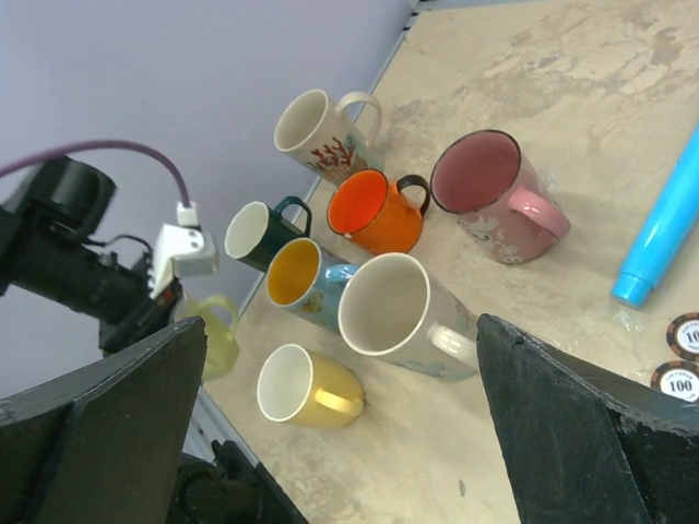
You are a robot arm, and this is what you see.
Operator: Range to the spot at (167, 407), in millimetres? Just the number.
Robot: 116
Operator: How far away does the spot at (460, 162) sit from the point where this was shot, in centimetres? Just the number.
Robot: 45
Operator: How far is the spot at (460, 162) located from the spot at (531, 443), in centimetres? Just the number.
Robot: 37
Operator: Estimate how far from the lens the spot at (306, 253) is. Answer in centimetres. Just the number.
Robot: 56
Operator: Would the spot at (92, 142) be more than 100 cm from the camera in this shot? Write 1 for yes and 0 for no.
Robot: 0
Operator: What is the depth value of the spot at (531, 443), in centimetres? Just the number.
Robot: 11
